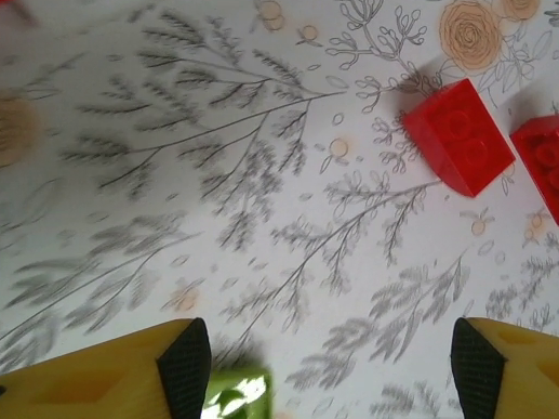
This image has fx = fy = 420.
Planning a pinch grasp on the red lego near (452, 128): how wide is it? 3.6 centimetres
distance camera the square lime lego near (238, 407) 17.7 centimetres
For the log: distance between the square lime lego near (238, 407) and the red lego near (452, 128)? 15.4 centimetres
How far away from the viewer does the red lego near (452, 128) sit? 19.4 centimetres
